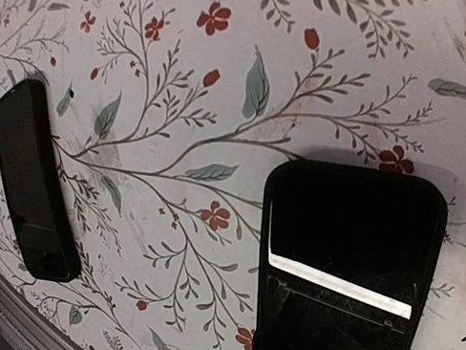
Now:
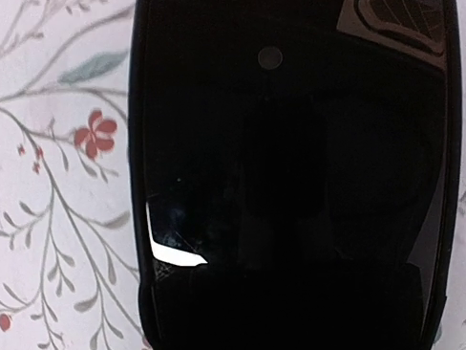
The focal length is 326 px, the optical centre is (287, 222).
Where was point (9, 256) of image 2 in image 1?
[151, 270]
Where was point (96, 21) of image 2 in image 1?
[211, 138]
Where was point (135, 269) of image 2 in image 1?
[238, 294]
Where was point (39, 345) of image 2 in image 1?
[167, 322]
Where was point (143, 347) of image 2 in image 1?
[237, 334]
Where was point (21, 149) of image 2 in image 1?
[161, 211]
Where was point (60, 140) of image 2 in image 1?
[191, 213]
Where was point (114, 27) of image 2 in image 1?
[224, 147]
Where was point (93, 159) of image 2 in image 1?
[214, 230]
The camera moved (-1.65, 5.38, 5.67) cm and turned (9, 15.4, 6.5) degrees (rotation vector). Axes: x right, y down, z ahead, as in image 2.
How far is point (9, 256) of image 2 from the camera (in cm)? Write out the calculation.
Same point in image 1: (151, 270)
Lens distortion: too large to triangulate
Estimated depth ≈ 9.1 cm
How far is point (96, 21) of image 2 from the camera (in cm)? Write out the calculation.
Same point in image 1: (211, 138)
Lens distortion: too large to triangulate
Estimated depth ≈ 7.8 cm
